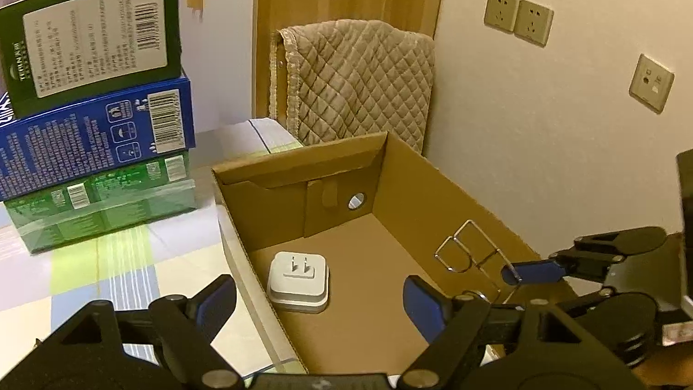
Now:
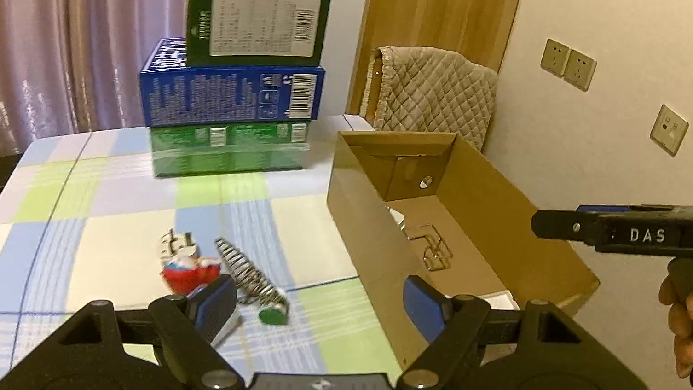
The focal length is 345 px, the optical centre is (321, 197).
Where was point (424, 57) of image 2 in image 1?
[338, 33]
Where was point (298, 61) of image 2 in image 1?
[150, 76]
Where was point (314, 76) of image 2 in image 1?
[176, 92]
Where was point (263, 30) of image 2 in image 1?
[93, 46]
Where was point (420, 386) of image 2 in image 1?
on the gripper
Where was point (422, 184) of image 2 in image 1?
[352, 204]
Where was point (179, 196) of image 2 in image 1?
[54, 278]
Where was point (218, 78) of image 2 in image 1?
[54, 125]
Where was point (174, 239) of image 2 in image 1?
hidden
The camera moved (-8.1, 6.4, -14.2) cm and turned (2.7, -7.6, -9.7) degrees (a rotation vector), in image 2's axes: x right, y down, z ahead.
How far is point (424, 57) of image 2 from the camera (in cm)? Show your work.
Match in image 1: (338, 33)
Lens distortion: too large to triangulate
Depth by eye: about 74.9 cm
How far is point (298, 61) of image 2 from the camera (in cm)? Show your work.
Match in image 1: (150, 76)
Lens distortion: too large to triangulate
Depth by eye: about 48.6 cm
